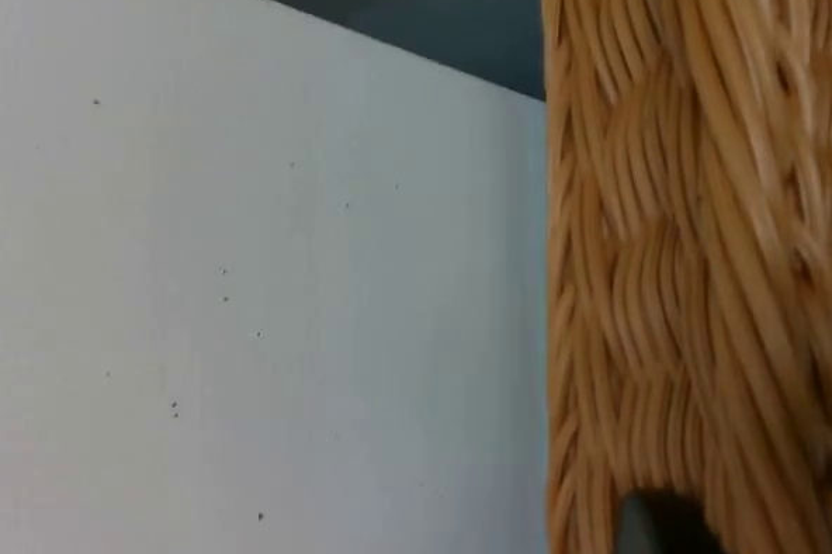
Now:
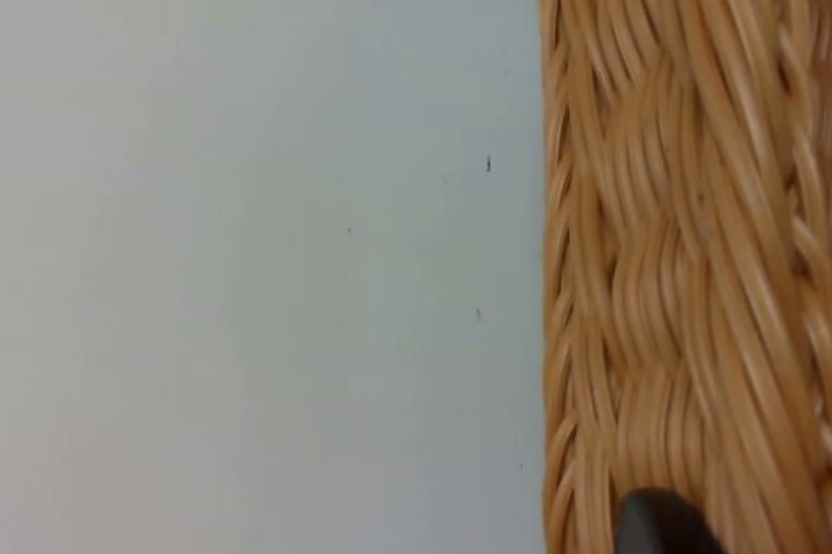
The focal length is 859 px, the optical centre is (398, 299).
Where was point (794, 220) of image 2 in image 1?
moved
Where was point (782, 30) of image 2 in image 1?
moved
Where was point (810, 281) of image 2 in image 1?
moved
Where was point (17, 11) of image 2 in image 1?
out of view
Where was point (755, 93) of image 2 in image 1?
moved
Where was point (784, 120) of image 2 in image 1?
moved
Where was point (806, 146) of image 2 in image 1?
moved
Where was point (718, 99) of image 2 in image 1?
moved
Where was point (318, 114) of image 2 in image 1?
out of view
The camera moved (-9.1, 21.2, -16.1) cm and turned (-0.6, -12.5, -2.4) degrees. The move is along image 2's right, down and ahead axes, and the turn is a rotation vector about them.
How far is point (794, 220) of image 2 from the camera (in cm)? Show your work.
Match in image 1: it moved, so can't triangulate
Depth ≈ 11.1 cm
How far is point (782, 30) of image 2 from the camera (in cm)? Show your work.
Match in image 1: it moved, so can't triangulate
Depth ≈ 11.7 cm
